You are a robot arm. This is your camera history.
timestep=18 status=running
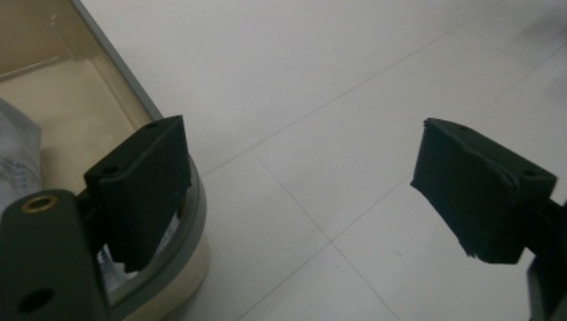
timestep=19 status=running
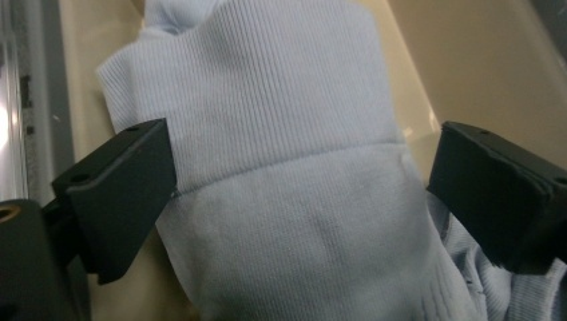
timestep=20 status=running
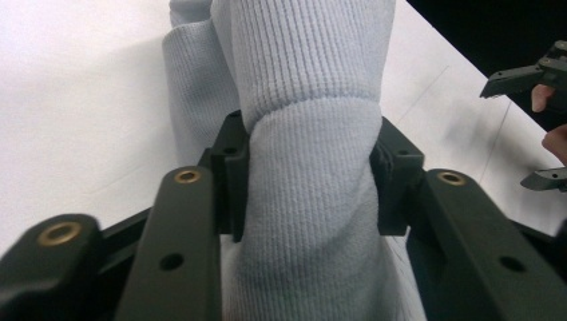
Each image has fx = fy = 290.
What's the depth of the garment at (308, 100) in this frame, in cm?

7.5 centimetres

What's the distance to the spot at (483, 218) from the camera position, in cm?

6.4 centimetres

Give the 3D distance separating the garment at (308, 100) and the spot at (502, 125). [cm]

37.2 centimetres

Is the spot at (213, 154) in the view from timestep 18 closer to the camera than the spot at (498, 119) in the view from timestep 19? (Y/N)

N

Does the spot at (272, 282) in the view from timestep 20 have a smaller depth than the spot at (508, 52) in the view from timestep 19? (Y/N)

Y

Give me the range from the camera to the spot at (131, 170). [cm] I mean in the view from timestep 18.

6.9 centimetres

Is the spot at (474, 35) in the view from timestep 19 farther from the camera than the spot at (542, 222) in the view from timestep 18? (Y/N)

Y

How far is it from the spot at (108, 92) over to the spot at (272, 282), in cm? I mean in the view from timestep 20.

13.6 centimetres

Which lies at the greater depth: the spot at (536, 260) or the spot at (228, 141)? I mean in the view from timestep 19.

The spot at (228, 141)

